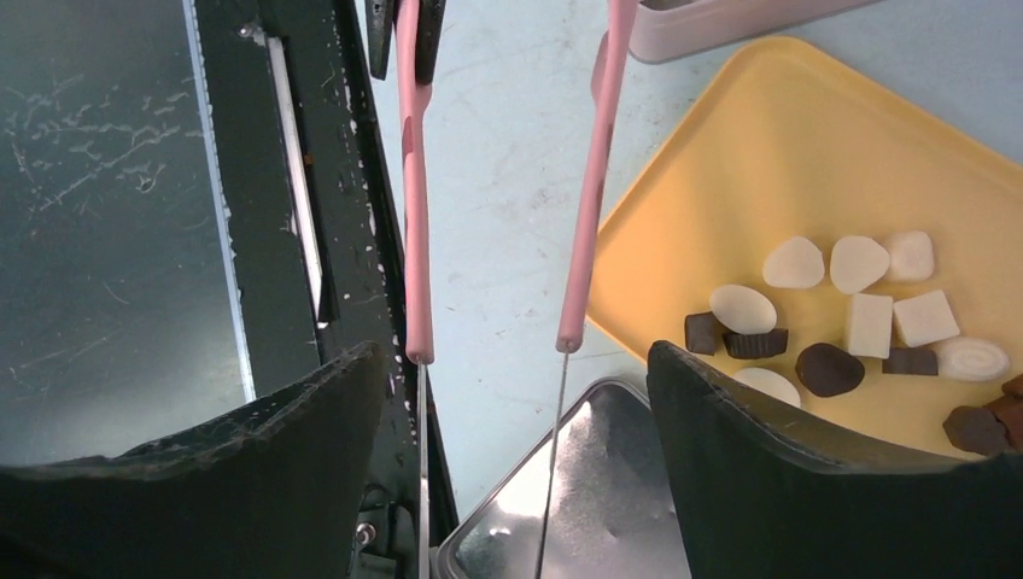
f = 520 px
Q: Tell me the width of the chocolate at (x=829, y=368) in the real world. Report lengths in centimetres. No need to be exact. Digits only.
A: 3
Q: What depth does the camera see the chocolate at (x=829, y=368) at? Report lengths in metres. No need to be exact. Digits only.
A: 0.30
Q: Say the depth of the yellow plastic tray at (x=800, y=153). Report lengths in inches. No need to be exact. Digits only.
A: 13
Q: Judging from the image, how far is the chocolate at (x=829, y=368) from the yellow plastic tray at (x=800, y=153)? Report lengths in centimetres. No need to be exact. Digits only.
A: 14
